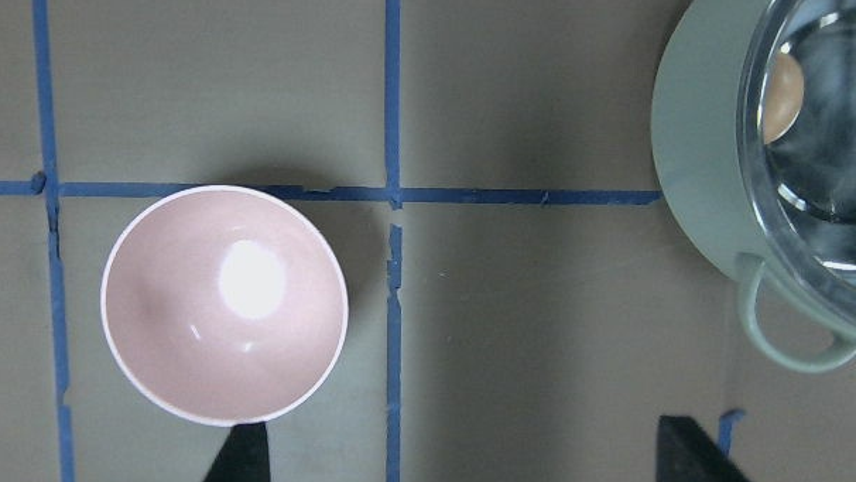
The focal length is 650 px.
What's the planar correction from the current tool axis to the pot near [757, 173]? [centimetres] right: 15.8 centimetres and up: 5.4 centimetres
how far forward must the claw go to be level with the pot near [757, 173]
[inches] 6.7 inches
